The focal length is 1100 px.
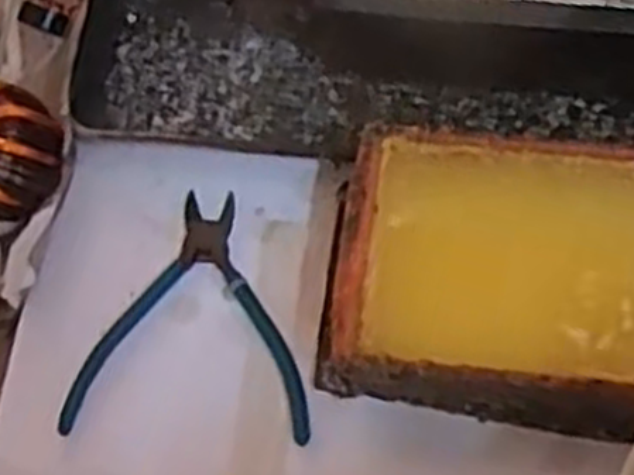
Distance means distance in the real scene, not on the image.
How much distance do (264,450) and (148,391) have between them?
7.1cm

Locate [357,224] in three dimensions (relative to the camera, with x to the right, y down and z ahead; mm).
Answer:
(21, -7, 550)

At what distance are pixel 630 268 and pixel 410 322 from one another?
0.113m

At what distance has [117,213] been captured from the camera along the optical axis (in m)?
0.630

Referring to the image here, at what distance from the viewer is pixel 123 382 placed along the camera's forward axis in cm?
60.0

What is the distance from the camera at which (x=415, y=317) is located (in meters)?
0.540

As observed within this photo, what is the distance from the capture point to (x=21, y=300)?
61.8 centimetres

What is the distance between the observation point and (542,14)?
0.569 meters

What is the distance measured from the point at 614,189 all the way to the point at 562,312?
7.0 cm

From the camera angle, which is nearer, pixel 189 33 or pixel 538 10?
pixel 538 10

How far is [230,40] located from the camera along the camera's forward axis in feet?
2.228

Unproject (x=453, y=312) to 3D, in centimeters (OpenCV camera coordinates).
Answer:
(6.7, 3.6, 54.1)

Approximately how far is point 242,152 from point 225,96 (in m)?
0.046

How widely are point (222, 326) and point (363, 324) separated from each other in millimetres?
102

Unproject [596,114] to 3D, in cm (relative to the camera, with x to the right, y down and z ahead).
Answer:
(16.3, -7.1, 62.8)

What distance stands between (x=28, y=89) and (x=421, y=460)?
1.066ft

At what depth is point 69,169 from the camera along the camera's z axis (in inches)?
24.93

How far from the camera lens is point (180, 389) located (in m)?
0.600

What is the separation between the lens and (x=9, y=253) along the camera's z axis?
0.628m
